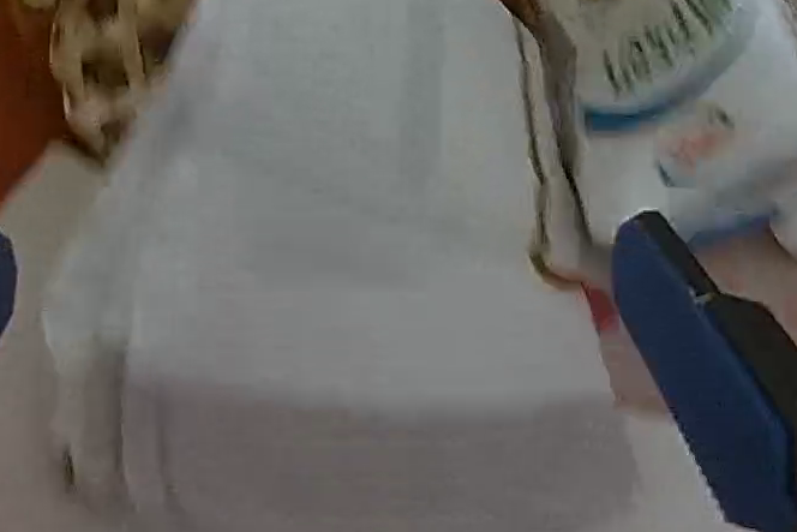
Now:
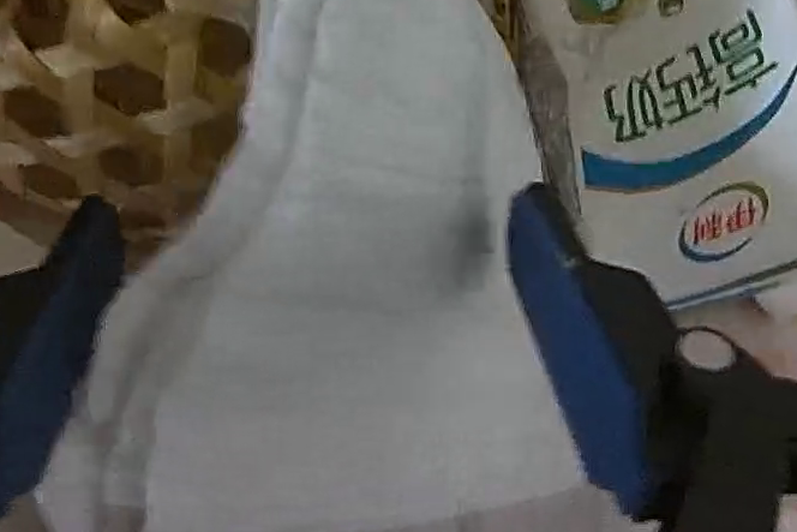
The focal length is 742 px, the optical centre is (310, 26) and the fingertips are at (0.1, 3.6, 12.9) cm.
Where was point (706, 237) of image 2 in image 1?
[681, 163]
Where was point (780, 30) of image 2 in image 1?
out of view
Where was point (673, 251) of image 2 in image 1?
[656, 181]
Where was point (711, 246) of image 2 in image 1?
[686, 171]
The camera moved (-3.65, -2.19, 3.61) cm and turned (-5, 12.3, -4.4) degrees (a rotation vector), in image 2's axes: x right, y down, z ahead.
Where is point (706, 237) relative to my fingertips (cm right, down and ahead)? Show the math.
Match in image 1: (681, 163)
Lens distortion: noticeable, but triangulation still works here
Without the rotation = (681, 163) rotated by (5, -12.3, 4.4) degrees = (487, 109)
Parallax in x = 487 − 706 = -219 px
Pixels from centre = 487 − 310 = 177 px
Depth = (focal length × move right − pixels from centre × move ahead) / parallax = (742 × (-3.65) − 177 × 3.61) / (-219) = (-2708.3 − 638.97) / (-219) = -3347.27 / (-219) = 15.3 cm
Right of the camera ≈ 9.4 cm
Down from the camera ≈ 5.0 cm
From the fingertips = (right, down, depth) − fingertips = (9.4, 5.0, 15.3) − (0.1, 3.6, 12.9) = (9.3, 1.4, 2.4) cm
Between the fingers? no
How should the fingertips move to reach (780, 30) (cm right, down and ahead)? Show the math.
Match in image 1: out of view, so can't triangulate
Depth by eye ≈ 16.2 cm
Right of the camera ≈ 12.0 cm
Down from the camera ≈ 0.1 cm
From the fingertips = (right, down, depth) − fingertips = (12.0, 0.1, 16.2) − (0.1, 3.6, 12.9) = (11.9, -3.5, 3.3) cm
Between the fingers? no
